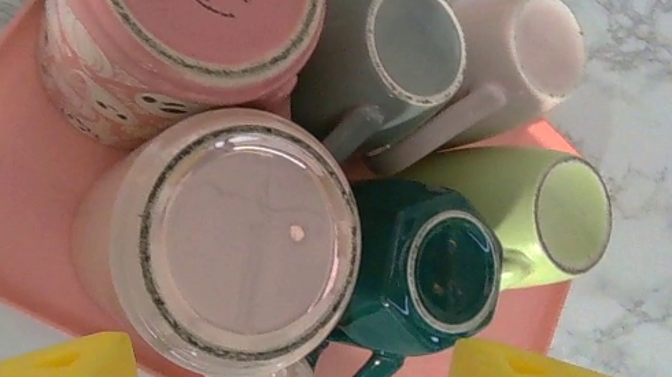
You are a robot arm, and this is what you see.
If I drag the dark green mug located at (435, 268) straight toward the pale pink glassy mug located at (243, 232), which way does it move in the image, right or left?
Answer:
left
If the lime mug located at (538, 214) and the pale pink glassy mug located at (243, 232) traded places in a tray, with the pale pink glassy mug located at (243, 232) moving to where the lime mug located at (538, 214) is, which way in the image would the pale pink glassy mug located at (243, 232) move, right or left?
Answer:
right
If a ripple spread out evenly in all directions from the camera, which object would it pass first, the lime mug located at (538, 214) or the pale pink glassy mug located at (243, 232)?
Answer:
the pale pink glassy mug
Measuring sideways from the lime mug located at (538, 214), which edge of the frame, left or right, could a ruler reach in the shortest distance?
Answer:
right
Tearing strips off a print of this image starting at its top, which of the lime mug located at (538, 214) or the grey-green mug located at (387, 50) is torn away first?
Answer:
the grey-green mug
